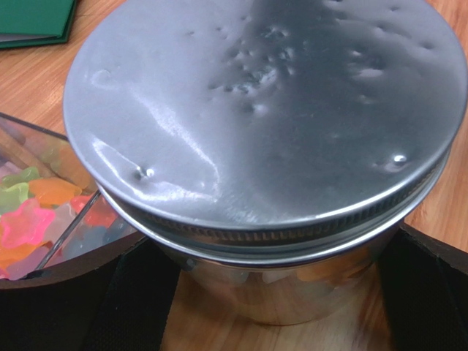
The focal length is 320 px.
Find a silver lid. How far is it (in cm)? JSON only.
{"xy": [264, 112], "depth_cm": 6.0}
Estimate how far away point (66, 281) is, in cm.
6.8
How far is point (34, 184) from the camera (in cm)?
14.5
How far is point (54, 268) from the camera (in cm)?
8.1
